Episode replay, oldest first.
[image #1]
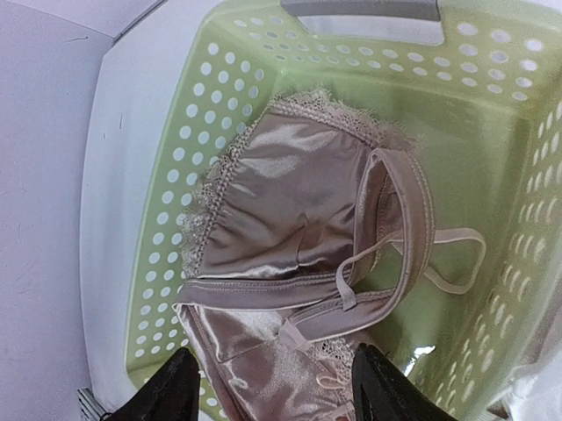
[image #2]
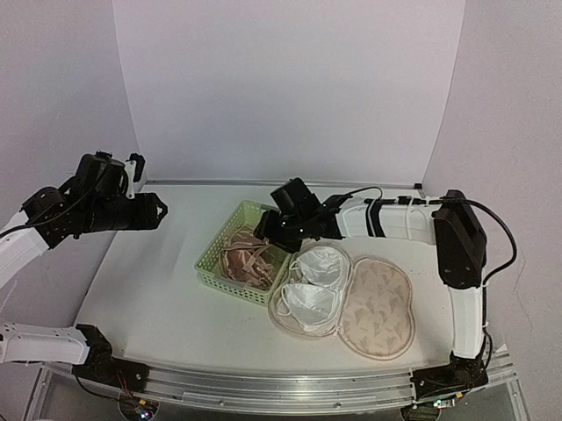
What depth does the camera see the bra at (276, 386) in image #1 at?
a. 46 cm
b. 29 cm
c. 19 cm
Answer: c
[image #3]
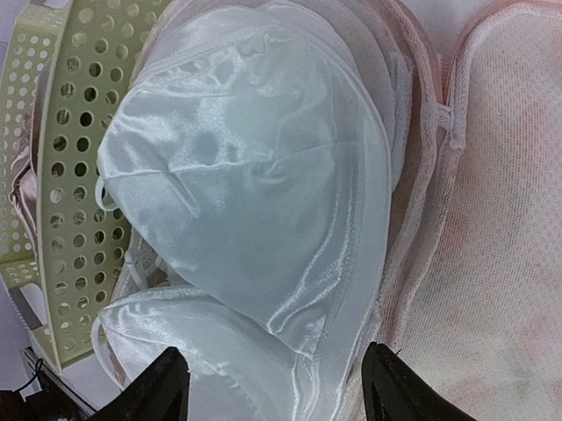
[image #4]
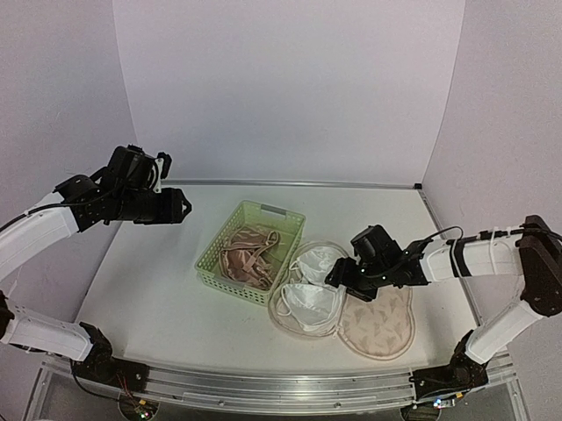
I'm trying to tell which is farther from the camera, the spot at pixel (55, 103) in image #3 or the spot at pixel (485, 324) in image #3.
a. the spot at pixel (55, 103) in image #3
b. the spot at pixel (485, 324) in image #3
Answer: a
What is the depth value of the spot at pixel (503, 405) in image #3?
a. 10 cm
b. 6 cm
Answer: a
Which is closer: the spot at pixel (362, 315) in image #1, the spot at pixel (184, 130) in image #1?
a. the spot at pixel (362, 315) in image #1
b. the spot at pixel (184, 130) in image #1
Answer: a
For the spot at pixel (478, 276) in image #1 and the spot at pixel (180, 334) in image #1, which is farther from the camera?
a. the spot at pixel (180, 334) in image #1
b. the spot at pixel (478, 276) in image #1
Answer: a
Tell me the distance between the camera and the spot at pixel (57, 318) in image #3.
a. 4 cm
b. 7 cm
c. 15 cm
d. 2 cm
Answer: c
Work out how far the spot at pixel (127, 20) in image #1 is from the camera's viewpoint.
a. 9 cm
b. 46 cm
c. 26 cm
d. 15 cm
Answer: b
